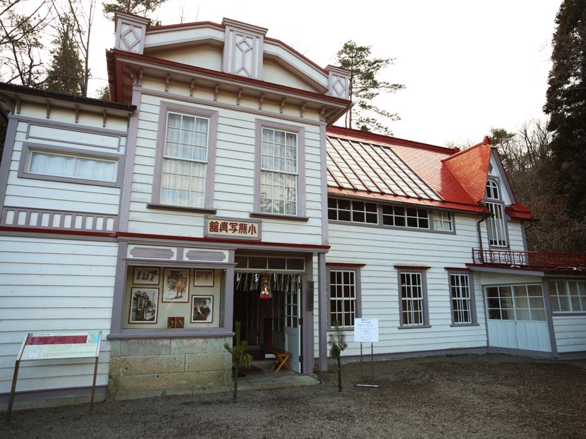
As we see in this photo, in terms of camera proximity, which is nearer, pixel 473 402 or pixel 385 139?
pixel 473 402

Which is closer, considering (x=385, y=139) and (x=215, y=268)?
(x=215, y=268)

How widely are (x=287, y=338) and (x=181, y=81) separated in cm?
726

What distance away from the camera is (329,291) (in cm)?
1157

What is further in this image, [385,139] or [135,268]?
[385,139]

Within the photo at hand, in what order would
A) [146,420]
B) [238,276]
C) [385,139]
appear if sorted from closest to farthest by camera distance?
[146,420]
[238,276]
[385,139]

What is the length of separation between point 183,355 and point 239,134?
527 cm

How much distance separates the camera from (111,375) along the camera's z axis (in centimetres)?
710

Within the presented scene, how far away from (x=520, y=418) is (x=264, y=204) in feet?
21.5

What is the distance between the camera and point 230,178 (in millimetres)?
8853

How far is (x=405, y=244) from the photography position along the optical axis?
1322 centimetres

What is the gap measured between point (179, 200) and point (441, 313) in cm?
1000

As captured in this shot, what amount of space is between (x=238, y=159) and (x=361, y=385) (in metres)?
6.00

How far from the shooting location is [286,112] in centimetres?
985

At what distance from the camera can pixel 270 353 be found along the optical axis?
37.6 ft

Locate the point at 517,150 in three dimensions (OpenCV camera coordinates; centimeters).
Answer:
(1897, -588, 3157)

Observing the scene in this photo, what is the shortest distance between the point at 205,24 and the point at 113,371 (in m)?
8.14

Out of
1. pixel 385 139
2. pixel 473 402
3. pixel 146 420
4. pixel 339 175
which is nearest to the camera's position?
pixel 146 420

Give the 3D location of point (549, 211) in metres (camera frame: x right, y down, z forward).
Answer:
(14.55, -0.48, 21.25)

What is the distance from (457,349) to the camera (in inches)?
521

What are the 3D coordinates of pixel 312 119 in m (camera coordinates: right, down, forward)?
(0.53, -2.72, 10.11)

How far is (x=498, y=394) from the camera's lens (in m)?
7.87

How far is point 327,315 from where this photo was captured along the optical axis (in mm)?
11369
